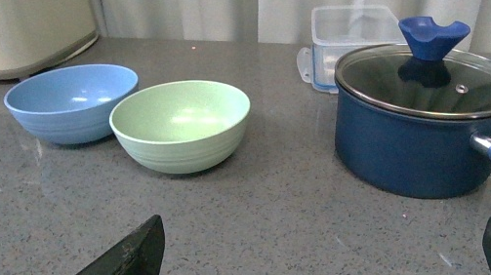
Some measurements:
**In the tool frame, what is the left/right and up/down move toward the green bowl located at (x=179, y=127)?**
0.129 m to the left, then 0.140 m down

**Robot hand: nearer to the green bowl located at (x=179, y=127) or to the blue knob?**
the blue knob

